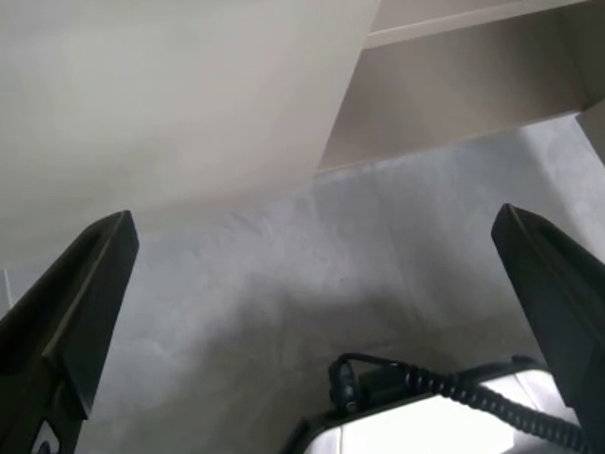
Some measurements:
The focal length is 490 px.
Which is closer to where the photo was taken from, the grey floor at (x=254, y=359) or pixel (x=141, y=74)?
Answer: pixel (x=141, y=74)
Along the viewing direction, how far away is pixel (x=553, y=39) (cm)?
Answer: approximately 59.8 centimetres
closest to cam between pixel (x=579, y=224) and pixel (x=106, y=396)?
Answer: pixel (x=106, y=396)
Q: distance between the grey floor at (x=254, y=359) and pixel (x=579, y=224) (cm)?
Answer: approximately 51.5 centimetres
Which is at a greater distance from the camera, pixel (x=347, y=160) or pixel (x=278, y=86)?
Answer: pixel (x=347, y=160)
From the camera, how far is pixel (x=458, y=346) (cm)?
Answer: approximately 68.6 centimetres
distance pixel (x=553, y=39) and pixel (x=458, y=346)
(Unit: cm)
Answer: approximately 41.4 centimetres
